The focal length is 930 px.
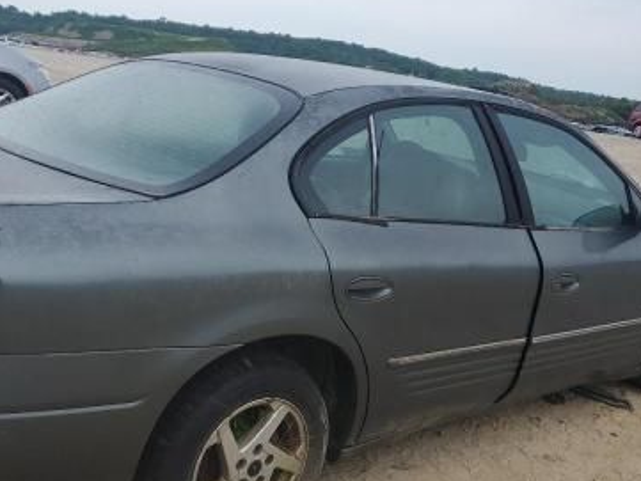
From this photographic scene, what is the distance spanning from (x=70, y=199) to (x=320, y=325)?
0.82 m

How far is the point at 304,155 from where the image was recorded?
289cm

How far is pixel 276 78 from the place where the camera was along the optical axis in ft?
10.6

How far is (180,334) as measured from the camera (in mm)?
2427

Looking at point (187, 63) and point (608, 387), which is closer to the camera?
point (187, 63)

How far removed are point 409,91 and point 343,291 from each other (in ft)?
3.03

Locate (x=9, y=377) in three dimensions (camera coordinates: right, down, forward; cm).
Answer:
(-74, 33, 216)

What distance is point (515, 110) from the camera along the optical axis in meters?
3.77

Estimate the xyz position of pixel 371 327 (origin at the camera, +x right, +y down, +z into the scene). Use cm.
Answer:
(16, 27, 292)

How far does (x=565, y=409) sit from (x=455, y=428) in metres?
0.70

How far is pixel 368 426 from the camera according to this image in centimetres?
309

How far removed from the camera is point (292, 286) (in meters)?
2.67

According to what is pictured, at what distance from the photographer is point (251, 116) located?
2.98 metres

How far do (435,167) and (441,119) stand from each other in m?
0.23

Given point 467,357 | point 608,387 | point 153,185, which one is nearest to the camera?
point 153,185

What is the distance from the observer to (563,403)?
442 centimetres

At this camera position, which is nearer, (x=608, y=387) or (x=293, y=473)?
(x=293, y=473)

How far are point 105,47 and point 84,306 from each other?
261 ft

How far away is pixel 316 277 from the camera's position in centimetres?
273

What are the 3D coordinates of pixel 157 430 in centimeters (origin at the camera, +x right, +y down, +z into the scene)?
(-45, 52, 252)

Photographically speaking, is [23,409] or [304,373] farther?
[304,373]

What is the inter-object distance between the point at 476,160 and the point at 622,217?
900 millimetres

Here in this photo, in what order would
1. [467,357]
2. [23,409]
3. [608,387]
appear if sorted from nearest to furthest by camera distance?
[23,409] < [467,357] < [608,387]
